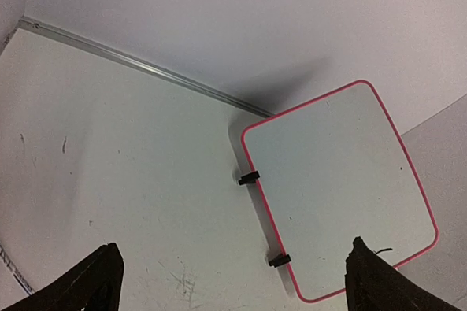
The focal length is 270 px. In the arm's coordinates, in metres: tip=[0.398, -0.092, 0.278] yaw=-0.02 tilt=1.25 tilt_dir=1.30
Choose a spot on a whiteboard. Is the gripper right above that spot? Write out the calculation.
Whiteboard: pixel (339, 181)
Spot straight below the gripper: (98, 286)
Offset right in the image ≈ 0.317 m
Offset up in the image ≈ 0.193 m
Image right, in the arm's axes = (cos(yaw), sin(yaw)) = (cos(-0.02), sin(-0.02)) = (1.000, -0.020)
Image up, in the arm's axes = (-sin(yaw), cos(yaw)) = (0.020, 1.000)
Move = offset right × image right + offset up × image up = 0.317 × (1.000, -0.020) + 0.193 × (0.020, 1.000) = (0.321, 0.187) m
Target = tip + move = (0.398, -0.092) + (0.321, 0.187) = (0.719, 0.095) m
Distance to move = √(0.321² + 0.187²) = 0.371 m
Lined up (within 0.02 m)? 0.371 ≥ 0.02, so no
